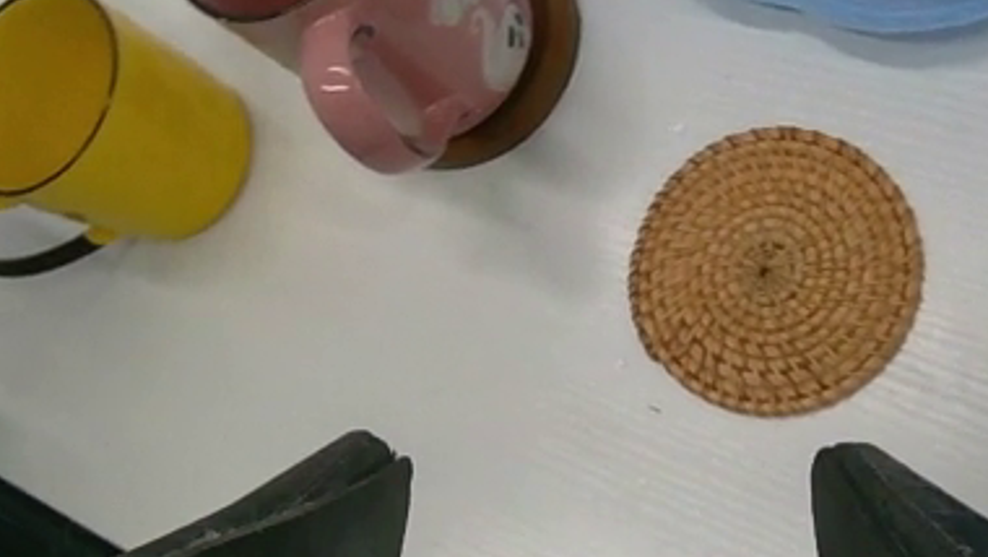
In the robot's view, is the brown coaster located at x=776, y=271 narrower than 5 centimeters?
No

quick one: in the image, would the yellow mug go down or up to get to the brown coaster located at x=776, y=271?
down

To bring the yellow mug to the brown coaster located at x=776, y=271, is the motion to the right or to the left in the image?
right

